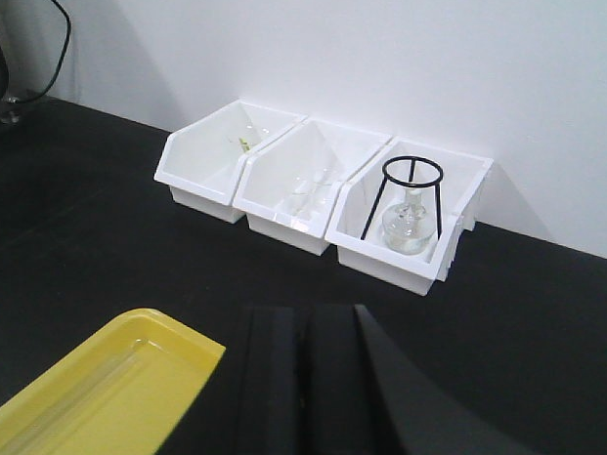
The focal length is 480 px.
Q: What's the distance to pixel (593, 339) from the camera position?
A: Estimated at 0.588m.
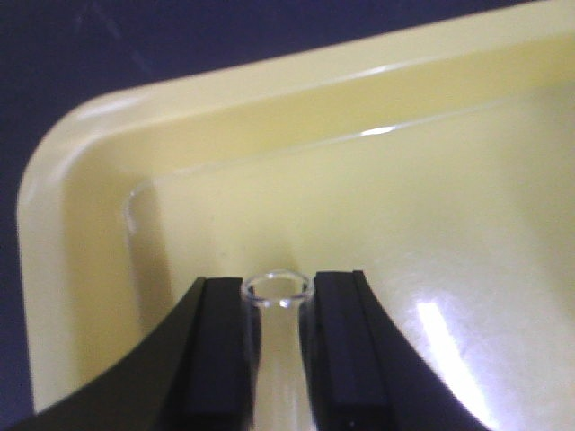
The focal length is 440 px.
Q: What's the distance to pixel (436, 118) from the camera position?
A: Estimated at 0.186m.
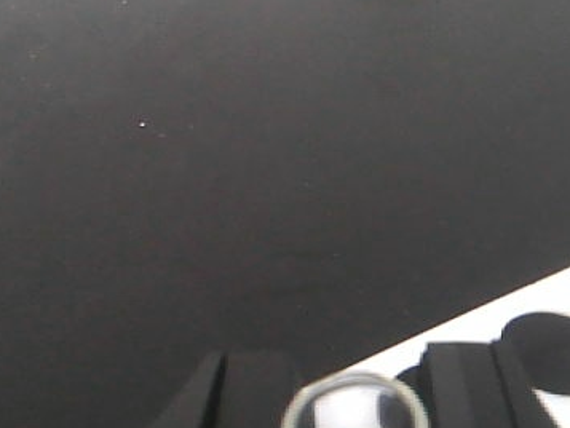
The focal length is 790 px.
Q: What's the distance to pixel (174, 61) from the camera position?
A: Estimated at 0.469m.
